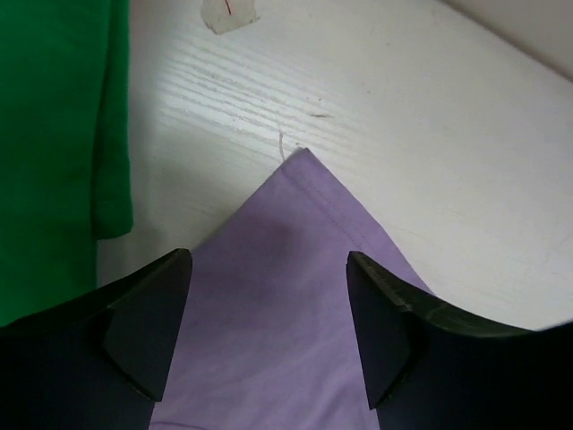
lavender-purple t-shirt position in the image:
x=295, y=216
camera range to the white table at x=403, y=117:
0.203 m.
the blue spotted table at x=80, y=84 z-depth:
Not in this picture.
